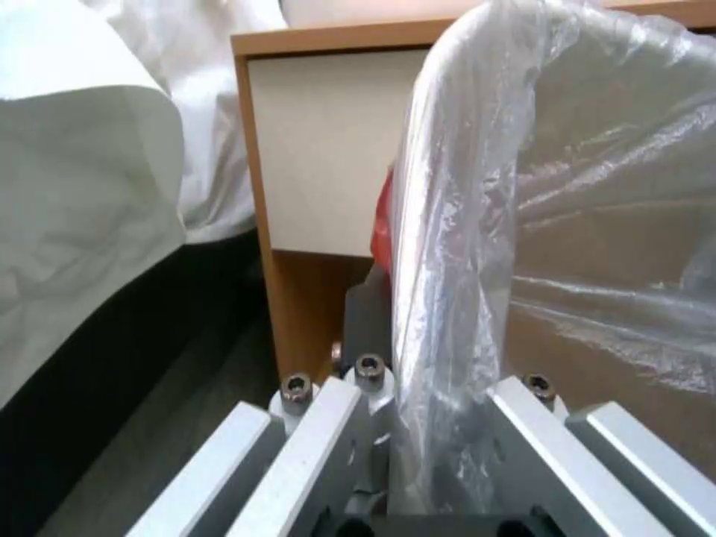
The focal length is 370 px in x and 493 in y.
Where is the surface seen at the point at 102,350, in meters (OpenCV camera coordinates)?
(-0.224, 0.051, 0.314)

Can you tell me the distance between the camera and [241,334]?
0.72m

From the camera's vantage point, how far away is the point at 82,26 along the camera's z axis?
140 mm

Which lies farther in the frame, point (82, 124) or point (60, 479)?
point (60, 479)

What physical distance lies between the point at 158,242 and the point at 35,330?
3.25 inches

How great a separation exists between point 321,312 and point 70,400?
31.9cm

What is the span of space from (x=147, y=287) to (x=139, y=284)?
0.034 ft

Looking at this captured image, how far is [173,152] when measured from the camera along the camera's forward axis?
209mm

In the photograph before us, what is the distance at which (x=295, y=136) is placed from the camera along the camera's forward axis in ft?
1.13

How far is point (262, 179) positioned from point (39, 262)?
196 millimetres

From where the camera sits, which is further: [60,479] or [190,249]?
[190,249]

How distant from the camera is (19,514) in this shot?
0.26 meters

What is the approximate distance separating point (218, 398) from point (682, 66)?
64.2 cm

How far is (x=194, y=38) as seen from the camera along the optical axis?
1.297 ft

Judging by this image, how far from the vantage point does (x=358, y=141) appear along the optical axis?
12.99 inches

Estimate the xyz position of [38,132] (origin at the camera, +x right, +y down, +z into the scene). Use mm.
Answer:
(-155, -51, 173)

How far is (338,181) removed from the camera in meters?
0.35

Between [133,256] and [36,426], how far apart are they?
0.12 meters

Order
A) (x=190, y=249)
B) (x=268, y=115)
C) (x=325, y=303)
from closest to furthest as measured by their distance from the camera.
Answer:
1. (x=268, y=115)
2. (x=190, y=249)
3. (x=325, y=303)

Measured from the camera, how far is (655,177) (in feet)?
0.44

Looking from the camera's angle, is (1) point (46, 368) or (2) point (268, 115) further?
(2) point (268, 115)

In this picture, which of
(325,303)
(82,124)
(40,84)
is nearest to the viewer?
(40,84)

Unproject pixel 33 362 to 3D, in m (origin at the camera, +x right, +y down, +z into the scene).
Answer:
(-0.201, 0.041, 0.222)
